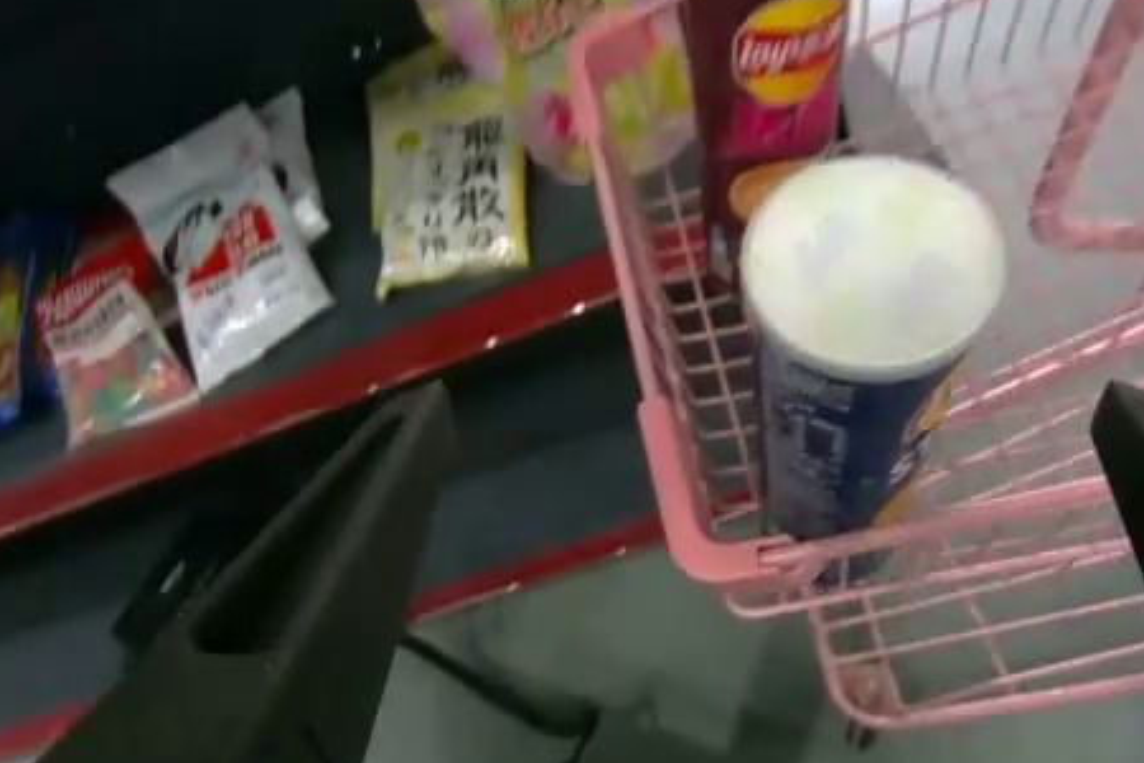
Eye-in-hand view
Is the breadth of the white lid @ x=873, y=253 smaller than 39 millimetres? Return JSON. Answer: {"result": false}
